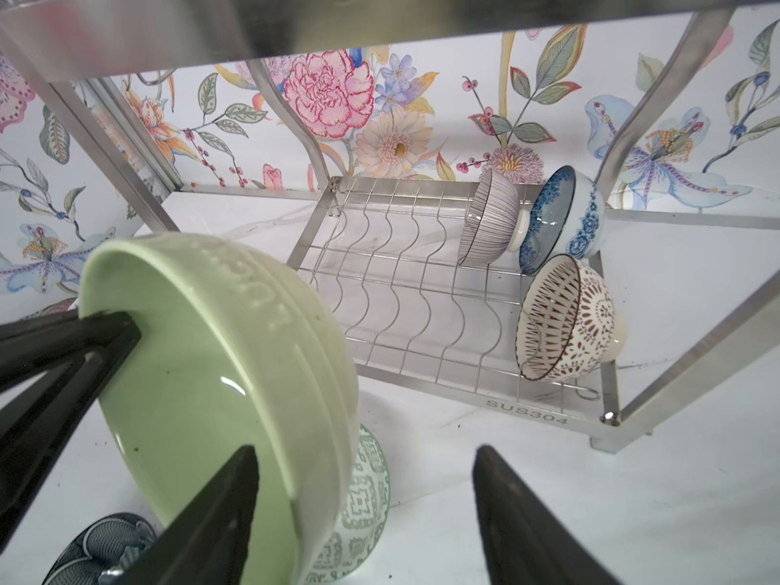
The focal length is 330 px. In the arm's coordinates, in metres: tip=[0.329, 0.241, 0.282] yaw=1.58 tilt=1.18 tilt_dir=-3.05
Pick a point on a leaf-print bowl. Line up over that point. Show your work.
Leaf-print bowl: at (575, 327)
Going straight down, the gripper lands at: (359, 463)
Offset right in the image ≈ 0.142 m
Offset up in the image ≈ 0.112 m
Image right, in the arm's axes = (cos(yaw), sin(yaw)) = (cos(1.58), sin(1.58)) = (-0.009, 1.000)
Image up, in the arm's axes = (-sin(yaw), cos(yaw)) = (-1.000, -0.009)
Move = offset right × image right + offset up × image up = 0.142 × (-0.009, 1.000) + 0.112 × (-1.000, -0.009) = (-0.113, 0.141) m
Goal = tip + move = (0.329, 0.241) + (-0.113, 0.141) = (0.216, 0.382) m
Length of the move = √((-0.113)² + 0.141²) = 0.181 m
Already lined up (within 0.02 m)? 0.181 ≥ 0.02, so no
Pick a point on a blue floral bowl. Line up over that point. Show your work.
Blue floral bowl: at (565, 224)
Going straight down, the gripper lands at: (359, 463)
Offset right in the image ≈ 0.176 m
Offset up in the image ≈ 0.218 m
Image right, in the arm's axes = (cos(yaw), sin(yaw)) = (cos(1.58), sin(1.58)) = (-0.009, 1.000)
Image up, in the arm's axes = (-sin(yaw), cos(yaw)) = (-1.000, -0.009)
Move = offset right × image right + offset up × image up = 0.176 × (-0.009, 1.000) + 0.218 × (-1.000, -0.009) = (-0.220, 0.174) m
Goal = tip + move = (0.329, 0.241) + (-0.220, 0.174) = (0.109, 0.415) m
Length of the move = √((-0.220)² + 0.174²) = 0.280 m
Already lined up (within 0.02 m)? 0.280 ≥ 0.02, so no
